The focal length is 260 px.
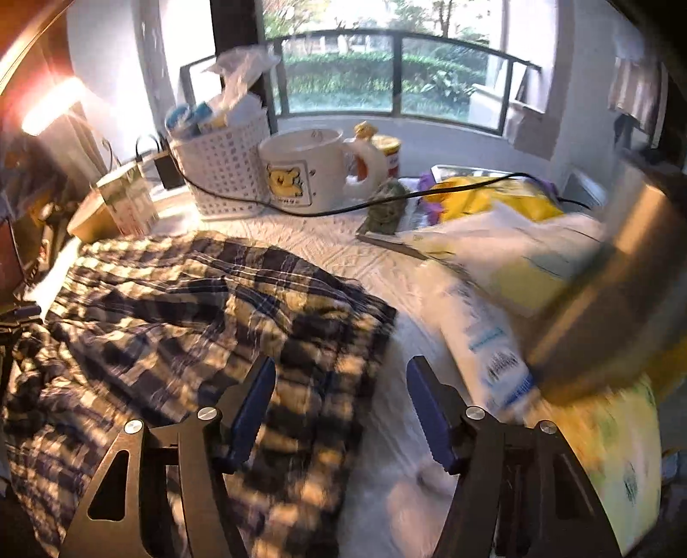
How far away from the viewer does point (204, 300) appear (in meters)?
0.184

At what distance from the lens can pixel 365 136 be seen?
23.9 centimetres

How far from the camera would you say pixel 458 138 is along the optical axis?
136.3cm

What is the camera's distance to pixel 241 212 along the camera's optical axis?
0.946ft

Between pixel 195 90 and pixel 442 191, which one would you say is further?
pixel 195 90

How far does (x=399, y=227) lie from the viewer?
0.240 metres

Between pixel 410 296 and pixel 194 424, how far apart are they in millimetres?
173

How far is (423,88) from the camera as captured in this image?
1.306 m

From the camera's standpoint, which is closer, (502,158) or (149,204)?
(149,204)

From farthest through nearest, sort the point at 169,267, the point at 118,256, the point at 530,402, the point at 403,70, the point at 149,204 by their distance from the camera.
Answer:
the point at 403,70 > the point at 149,204 > the point at 118,256 > the point at 169,267 > the point at 530,402

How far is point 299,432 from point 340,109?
1.921 metres

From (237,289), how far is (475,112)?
6.911 feet

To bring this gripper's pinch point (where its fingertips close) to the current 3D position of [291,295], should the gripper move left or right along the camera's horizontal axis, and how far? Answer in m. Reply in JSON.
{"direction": "left", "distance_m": 0.032}

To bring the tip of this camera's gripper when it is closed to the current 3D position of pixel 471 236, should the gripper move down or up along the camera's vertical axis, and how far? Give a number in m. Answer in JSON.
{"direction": "up", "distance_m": 0.068}

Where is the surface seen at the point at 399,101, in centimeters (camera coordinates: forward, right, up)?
(136.3, 38.8, 126.4)

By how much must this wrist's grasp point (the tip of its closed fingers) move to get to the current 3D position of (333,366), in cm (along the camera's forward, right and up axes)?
(1.0, -0.5, -0.2)

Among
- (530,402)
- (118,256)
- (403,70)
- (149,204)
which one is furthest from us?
(403,70)

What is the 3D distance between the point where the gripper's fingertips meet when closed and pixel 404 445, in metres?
0.063

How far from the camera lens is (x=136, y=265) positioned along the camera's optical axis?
23.3cm

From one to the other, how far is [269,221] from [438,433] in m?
0.271

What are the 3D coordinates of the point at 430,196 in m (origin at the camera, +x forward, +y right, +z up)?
(0.225, 0.083, 0.091)

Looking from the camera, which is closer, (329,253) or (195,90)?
(329,253)

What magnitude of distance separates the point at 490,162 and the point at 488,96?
54.5cm

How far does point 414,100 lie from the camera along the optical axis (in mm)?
1374

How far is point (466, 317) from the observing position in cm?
15.6

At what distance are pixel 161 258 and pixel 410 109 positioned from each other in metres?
1.827

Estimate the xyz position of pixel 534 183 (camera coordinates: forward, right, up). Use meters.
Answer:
(0.187, 0.186, 0.106)
